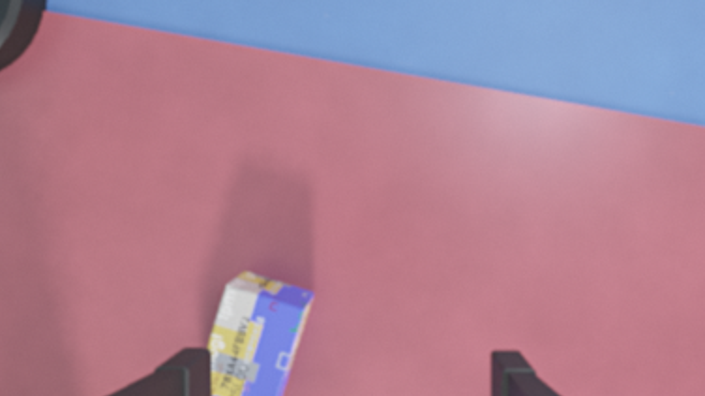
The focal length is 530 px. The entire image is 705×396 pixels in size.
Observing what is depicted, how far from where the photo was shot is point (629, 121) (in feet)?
0.91

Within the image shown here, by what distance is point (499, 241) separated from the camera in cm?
28.3

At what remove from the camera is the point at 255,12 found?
287 millimetres

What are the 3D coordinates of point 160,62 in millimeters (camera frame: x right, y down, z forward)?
(-100, -71, 290)

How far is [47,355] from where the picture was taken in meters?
0.30

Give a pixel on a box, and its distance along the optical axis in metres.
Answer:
[252,357], 0.258 metres

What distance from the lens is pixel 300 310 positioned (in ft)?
0.84

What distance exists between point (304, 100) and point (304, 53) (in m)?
0.03

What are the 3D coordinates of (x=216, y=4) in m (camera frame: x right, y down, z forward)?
(-0.071, -0.102, 0.288)

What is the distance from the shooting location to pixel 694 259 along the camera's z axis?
0.28m

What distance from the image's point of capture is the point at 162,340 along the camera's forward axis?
29.7 centimetres

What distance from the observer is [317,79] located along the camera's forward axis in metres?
0.28
